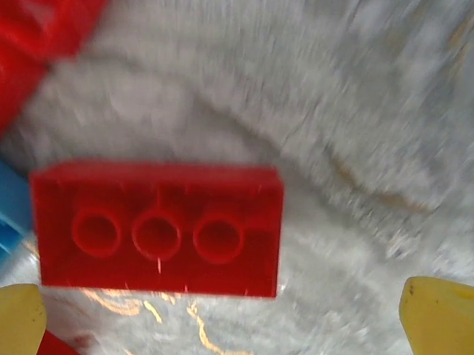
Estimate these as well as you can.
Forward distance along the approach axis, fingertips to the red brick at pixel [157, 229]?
1.3 cm
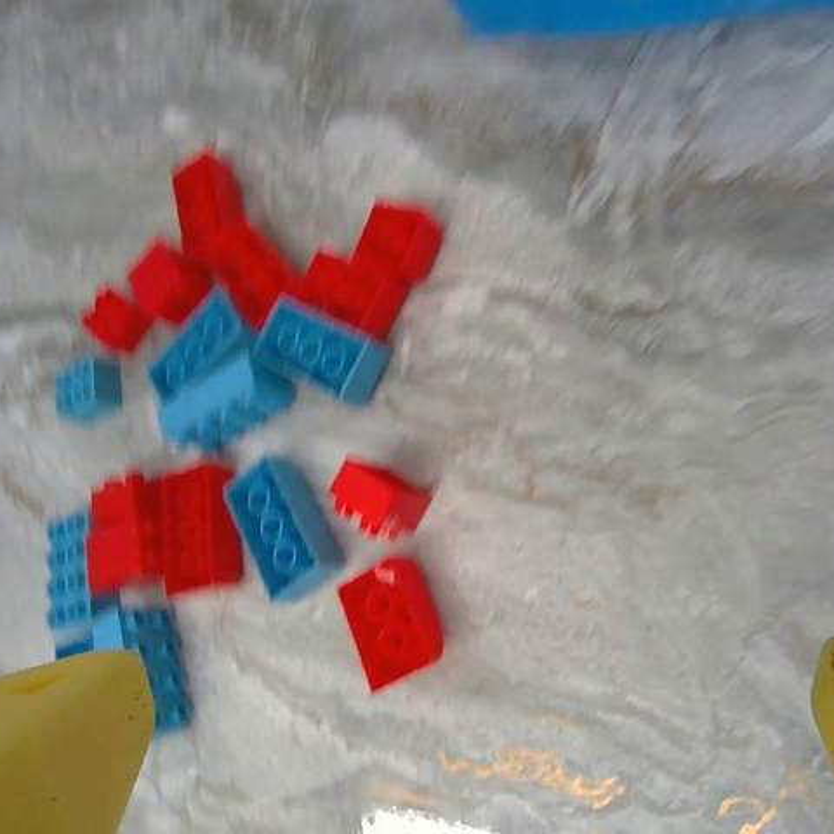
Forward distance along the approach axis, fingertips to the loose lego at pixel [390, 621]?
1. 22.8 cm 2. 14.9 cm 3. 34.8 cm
2
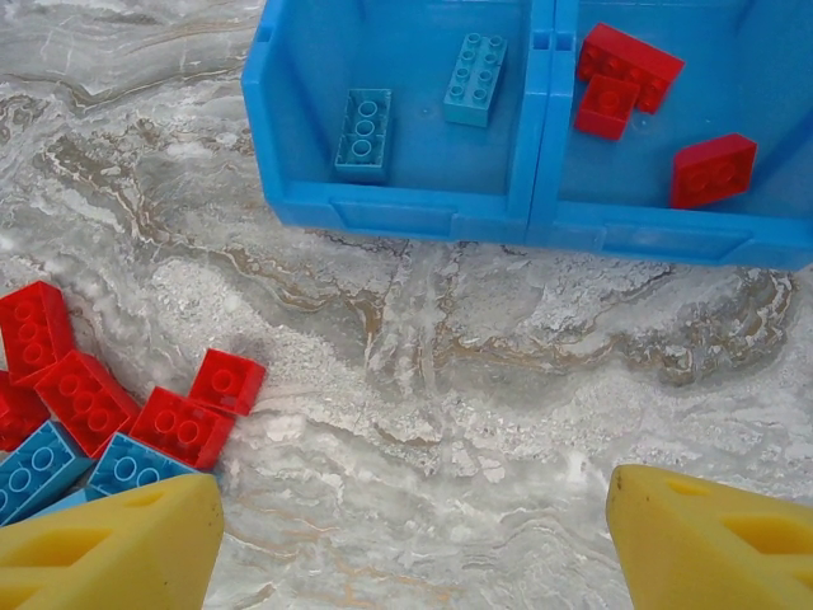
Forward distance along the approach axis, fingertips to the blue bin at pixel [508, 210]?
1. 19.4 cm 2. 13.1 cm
1
